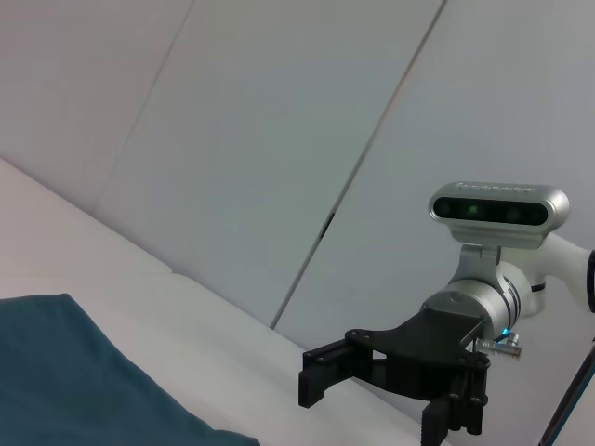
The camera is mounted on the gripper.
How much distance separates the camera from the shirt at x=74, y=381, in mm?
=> 442 mm
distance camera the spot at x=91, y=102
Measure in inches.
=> 39.3 in
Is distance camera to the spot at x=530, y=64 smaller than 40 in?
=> yes
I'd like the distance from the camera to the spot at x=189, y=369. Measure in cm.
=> 58.2 cm
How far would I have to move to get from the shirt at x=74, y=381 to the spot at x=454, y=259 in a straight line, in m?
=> 0.536 m
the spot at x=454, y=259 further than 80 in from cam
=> no
